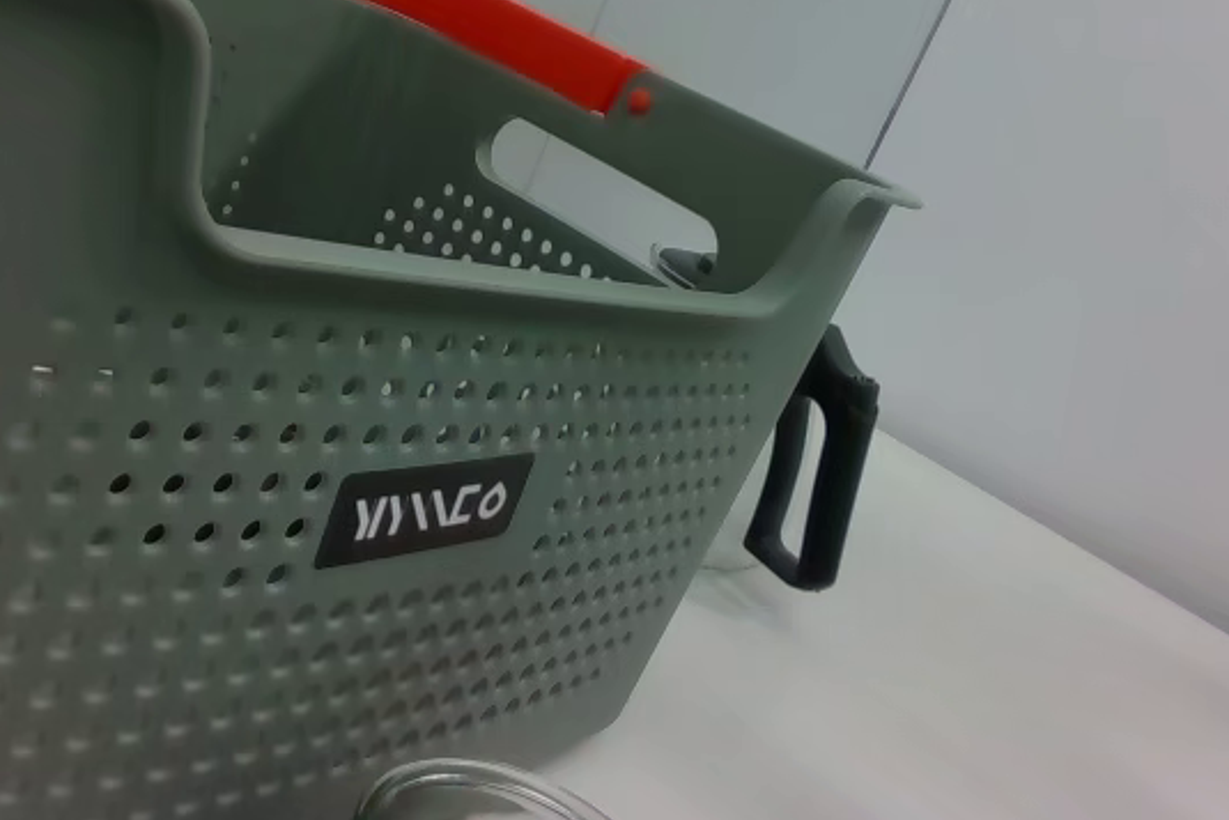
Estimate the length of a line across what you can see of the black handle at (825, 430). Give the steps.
Actual span ≈ 10.0 cm
Opposite edges: (784, 579), (849, 349)
Apparent span = sqrt((849 - 784)^2 + (579 - 349)^2) = 239 px
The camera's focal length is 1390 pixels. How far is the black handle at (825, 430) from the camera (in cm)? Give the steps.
Depth = focal length * actual span / apparent span = 1390 * 10.0 / 239 = 58.2 cm
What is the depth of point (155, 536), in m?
0.25
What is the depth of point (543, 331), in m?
0.29
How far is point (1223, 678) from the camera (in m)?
0.77
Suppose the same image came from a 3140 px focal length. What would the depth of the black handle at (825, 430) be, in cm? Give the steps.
Depth = focal length * actual span / apparent span = 3140 * 10.0 / 239 = 131.4 cm
